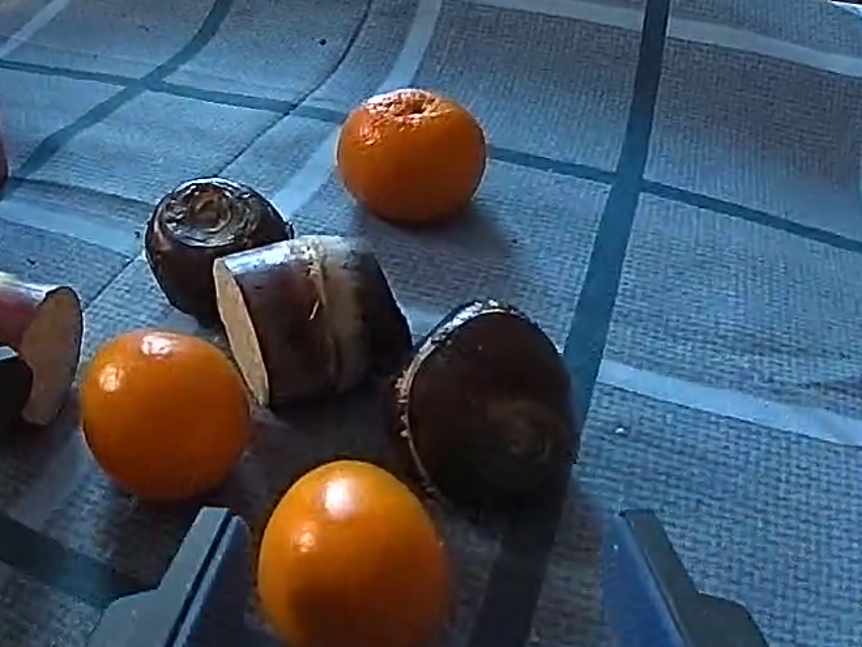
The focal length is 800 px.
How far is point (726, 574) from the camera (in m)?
0.161
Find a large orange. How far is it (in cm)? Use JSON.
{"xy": [357, 590], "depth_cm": 12.8}
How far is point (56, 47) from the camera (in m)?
0.363
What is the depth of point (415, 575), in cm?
13.0
